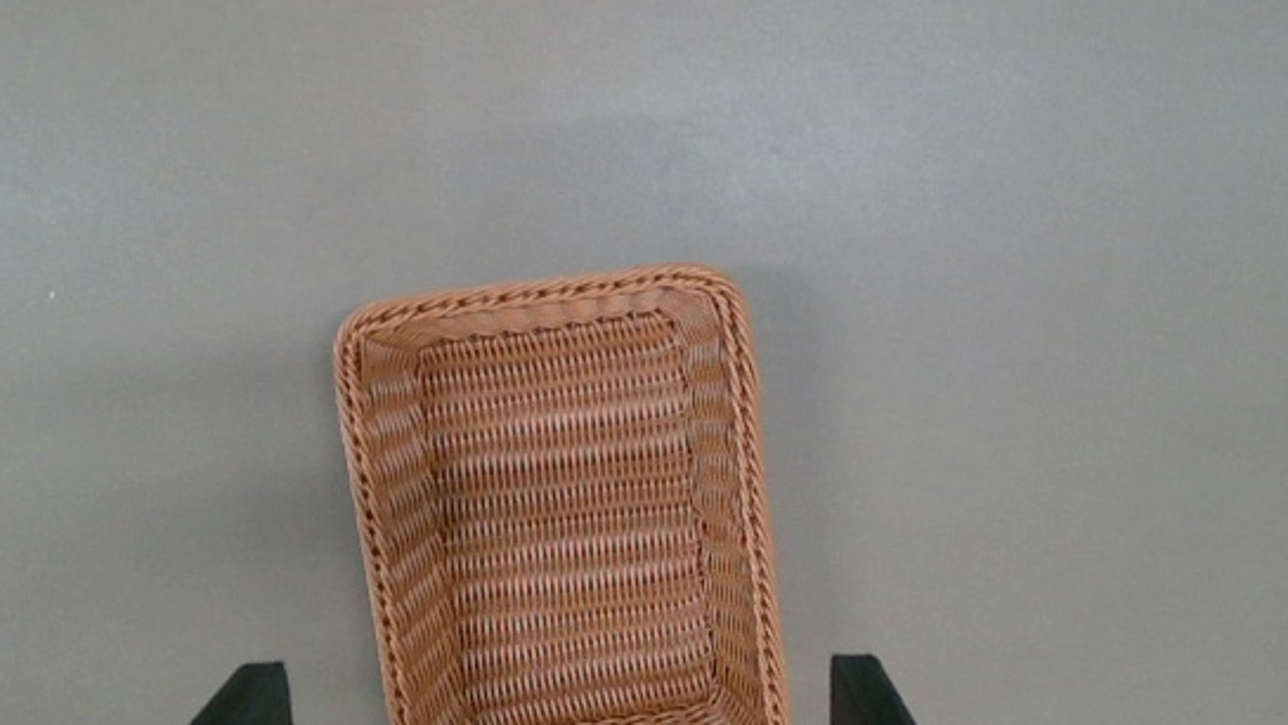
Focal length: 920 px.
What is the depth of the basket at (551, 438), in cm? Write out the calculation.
Physical size ≈ 23.8 cm
Edge pixels: (368, 573), (767, 525)
Size in the image = √((767 − 368)² + (573 − 525)²) = 402 px
Depth = focal length × physical size ÷ size in the image = 920 × 23.8 ÷ 402 = 54.5 cm
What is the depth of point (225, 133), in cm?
57.7
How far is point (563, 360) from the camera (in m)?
0.586
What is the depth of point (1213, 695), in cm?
61.7
